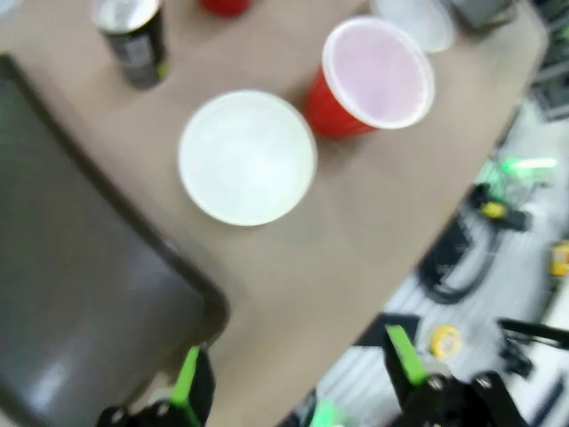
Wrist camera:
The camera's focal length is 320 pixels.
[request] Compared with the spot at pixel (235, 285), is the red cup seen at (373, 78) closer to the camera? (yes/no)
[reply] Yes
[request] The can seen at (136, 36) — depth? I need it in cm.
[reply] 19.6 cm from the camera.
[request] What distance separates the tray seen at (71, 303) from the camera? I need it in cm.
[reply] About 24.7 cm.
